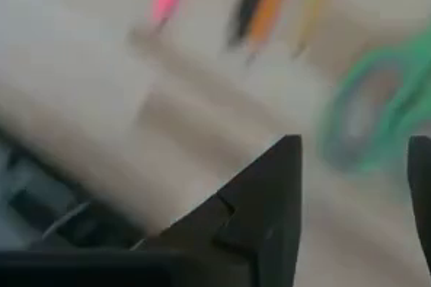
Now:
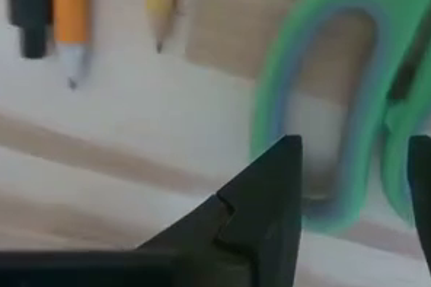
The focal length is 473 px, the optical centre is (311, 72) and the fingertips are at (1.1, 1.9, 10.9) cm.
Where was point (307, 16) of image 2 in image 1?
[369, 59]
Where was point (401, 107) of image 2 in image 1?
[408, 116]
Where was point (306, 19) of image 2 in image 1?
[368, 60]
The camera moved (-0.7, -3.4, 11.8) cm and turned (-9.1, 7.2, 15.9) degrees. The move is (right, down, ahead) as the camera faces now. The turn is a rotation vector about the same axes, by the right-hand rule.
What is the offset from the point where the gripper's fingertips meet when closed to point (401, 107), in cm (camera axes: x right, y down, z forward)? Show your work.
Match in image 1: (408, 116)
Lens distortion: small
With the camera's turn undone = (408, 116) rotated by (9.1, -7.2, -15.9) degrees = (346, 22)
Shift in y = 22 - 107 = -85 px
Pixels from centre = 22 - 72 = -50 px
Depth = (focal length * move down - pixels from centre * move ahead) / shift = (473 * (-3.4) - (-50) * 11.8) / (-85) = (-1608.2 - (-590)) / (-85) = -1018.2 / (-85) = 12.0 cm
Right of the camera = (x - centre x) * depth / focal length = (401 - 311) * 12.0 / 473 = 2.3 cm
Down from the camera = (y - centre y) * depth / focal length = (107 - 72) * 12.0 / 473 = 0.9 cm
Offset = (right, down, depth) - fingertips = (2.3, 0.9, 12.0) - (1.1, 1.9, 10.9) = (1.2, -1.0, 1.1) cm
If I closed now, would that point be between the fingertips? maybe
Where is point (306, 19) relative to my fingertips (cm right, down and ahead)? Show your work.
Match in image 1: (368, 60)
Lens distortion: small
With the camera's turn undone = (368, 60) rotated by (9.1, -7.2, -15.9) degrees = (293, -22)
Shift in y = -22 - 19 = -41 px
Pixels from centre = -22 - 72 = -94 px
Depth = (focal length * move down - pixels from centre * move ahead) / shift = (473 * (-3.4) - (-94) * 11.8) / (-41) = (-1608.2 - (-1109.2)) / (-41) = -499 / (-41) = 12.2 cm
Right of the camera = (x - centre x) * depth / focal length = (306 - 311) * 12.2 / 473 = -0.1 cm
Down from the camera = (y - centre y) * depth / focal length = (19 - 72) * 12.2 / 473 = -1.4 cm
Offset = (right, down, depth) - fingertips = (-0.1, -1.4, 12.2) - (1.1, 1.9, 10.9) = (-1.2, -3.3, 1.3) cm
If I closed now, would that point be between the fingertips? no
